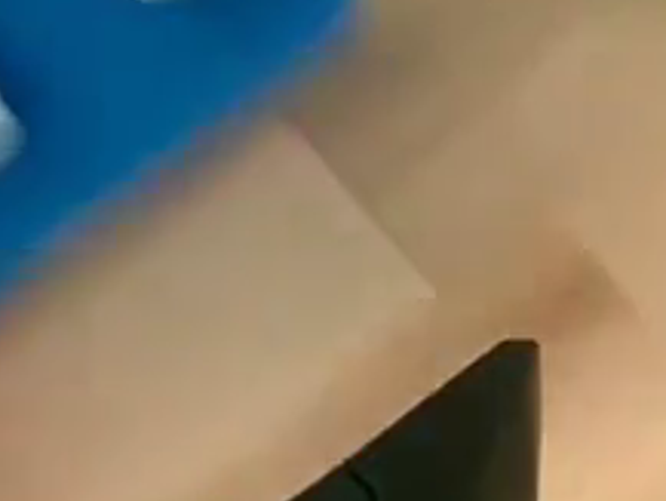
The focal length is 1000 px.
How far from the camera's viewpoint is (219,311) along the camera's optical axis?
0.19 m

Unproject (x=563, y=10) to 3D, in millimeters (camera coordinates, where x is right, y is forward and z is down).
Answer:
(41, 173, -43)

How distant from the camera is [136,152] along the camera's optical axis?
0.14 meters

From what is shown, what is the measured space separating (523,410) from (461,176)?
93 mm

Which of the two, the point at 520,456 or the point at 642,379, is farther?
the point at 642,379

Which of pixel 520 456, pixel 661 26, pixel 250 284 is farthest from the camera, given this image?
pixel 250 284

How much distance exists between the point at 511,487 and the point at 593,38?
0.351 feet

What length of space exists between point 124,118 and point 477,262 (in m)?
0.07

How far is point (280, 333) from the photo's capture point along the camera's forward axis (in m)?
0.19

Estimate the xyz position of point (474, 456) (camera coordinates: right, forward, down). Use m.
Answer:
(0.011, 0.078, 0.016)

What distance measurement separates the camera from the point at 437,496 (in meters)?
0.07

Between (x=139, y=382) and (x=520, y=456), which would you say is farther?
(x=139, y=382)

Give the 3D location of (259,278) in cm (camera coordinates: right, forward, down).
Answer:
(-1.2, 18.9, 0.5)

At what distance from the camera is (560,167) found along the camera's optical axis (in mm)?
176

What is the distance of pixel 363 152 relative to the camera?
0.600 ft

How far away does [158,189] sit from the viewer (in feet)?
0.63

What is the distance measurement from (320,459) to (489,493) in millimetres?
113

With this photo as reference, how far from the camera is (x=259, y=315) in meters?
0.19

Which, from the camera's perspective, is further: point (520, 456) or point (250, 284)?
point (250, 284)

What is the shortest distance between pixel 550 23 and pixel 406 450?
11.3 centimetres

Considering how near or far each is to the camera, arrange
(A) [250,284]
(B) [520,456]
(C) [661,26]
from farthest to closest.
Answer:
(A) [250,284] → (C) [661,26] → (B) [520,456]

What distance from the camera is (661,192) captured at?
172 millimetres

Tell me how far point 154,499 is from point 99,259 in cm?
4.5
